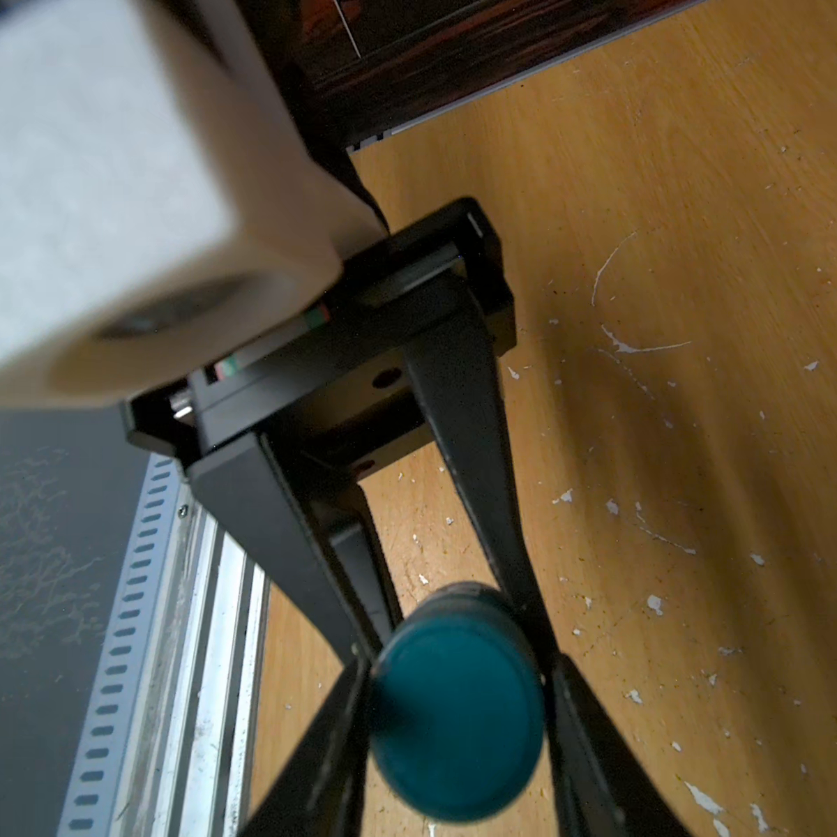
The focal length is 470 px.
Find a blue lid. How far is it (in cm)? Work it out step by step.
Pixel: (457, 699)
Opposite edges: (372, 717), (543, 717)
Span in pixels = 543 − 372 = 171 px
Real span ≈ 3.1 cm
Distance from the camera = focal length × real span ÷ span in pixels = 470 × 3.1 ÷ 171 = 8.5 cm
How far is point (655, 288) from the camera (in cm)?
31.2
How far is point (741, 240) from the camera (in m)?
0.307
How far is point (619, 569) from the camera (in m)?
0.246
